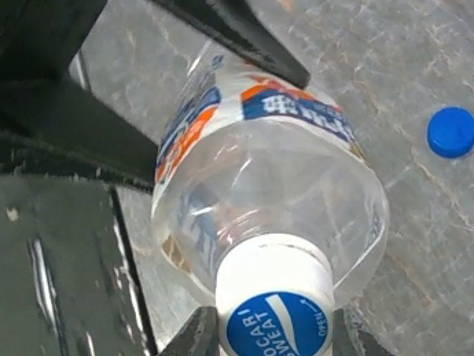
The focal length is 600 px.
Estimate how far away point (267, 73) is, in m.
0.202
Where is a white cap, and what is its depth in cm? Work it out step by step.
Position in the image: (272, 289)
Opposite edges: (216, 302), (333, 302)
Size in the image = 333 - 216 = 117 px
Actual size: about 2.8 cm
Distance = focal length * actual size / size in the image = 600 * 2.8 / 117 = 14.4 cm
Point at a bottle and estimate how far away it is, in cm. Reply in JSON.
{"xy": [268, 213], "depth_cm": 16.0}
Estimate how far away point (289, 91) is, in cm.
18.9
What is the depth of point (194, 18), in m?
0.182
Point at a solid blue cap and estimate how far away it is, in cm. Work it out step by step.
Position in the image: (451, 124)
Opposite edges: (452, 106), (452, 157)
Size in the image = 157 - 106 = 51 px
Actual size: about 3.2 cm
Distance = focal length * actual size / size in the image = 600 * 3.2 / 51 = 37.6 cm
